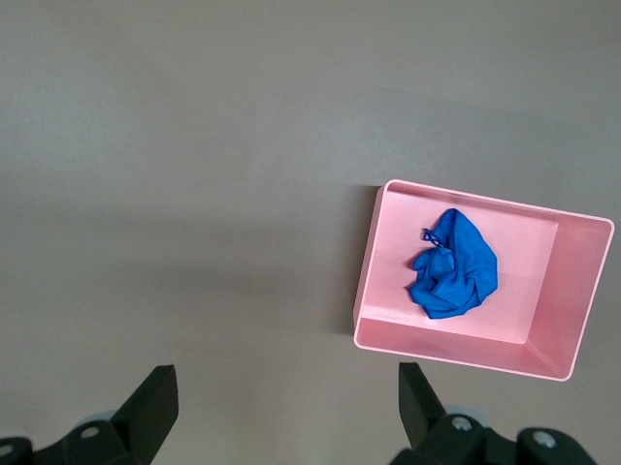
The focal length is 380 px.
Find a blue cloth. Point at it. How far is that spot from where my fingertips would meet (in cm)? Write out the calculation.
Where the fingertips would meet: pixel (288, 370), depth ≈ 16.4 cm
Blue cloth: pixel (458, 270), depth ≈ 58.4 cm
Forward = object depth − fingertip depth = 58.4 − 16.4 = 42.0 cm
Right of the fingertips ≈ 23.8 cm
Down from the fingertips ≈ -0.2 cm
Straight-line distance = √(forward² + right² + down²) = √(42.0² + 23.8² + (-0.2)²) = 48.3 cm
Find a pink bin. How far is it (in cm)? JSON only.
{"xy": [525, 331], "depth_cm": 63.8}
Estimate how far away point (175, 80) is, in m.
0.583
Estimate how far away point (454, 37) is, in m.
0.573
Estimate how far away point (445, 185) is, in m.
0.606
